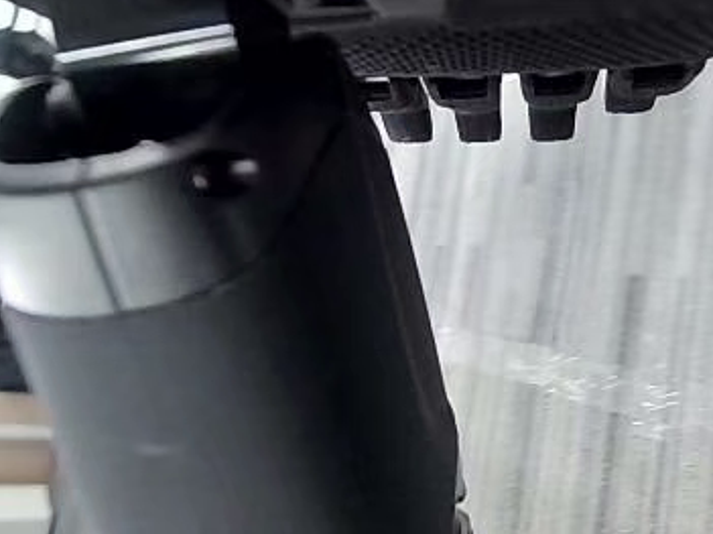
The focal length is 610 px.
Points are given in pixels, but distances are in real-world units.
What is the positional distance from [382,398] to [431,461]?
1.5cm

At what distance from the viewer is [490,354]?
98.2 centimetres

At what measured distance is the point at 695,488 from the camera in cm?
64.7

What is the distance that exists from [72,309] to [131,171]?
14 mm

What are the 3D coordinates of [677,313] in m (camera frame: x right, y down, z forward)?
(0.390, 0.060, 0.697)

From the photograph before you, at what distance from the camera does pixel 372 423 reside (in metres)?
0.067

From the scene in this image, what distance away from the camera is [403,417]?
0.232 ft

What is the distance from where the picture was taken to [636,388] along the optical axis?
2.404 ft

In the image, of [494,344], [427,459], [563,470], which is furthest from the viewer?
[494,344]

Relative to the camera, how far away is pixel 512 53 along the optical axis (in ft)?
0.237

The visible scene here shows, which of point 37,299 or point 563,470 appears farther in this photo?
point 563,470

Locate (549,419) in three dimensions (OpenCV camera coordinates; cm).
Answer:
(27.2, 21.8, 85.0)

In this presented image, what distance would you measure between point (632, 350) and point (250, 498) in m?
0.778

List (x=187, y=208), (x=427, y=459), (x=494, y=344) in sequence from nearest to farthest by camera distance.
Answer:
(x=187, y=208), (x=427, y=459), (x=494, y=344)

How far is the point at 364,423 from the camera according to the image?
0.066 metres

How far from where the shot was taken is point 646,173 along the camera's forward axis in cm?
77.0

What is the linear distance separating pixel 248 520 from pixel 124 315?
0.95 inches

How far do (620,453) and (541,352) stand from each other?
0.190 metres

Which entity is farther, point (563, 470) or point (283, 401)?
point (563, 470)

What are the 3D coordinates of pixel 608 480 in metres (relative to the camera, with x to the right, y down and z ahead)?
(0.318, 0.272, 0.751)

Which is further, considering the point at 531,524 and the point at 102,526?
the point at 531,524

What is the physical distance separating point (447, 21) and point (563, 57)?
1.8cm

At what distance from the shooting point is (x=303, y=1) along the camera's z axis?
0.196ft
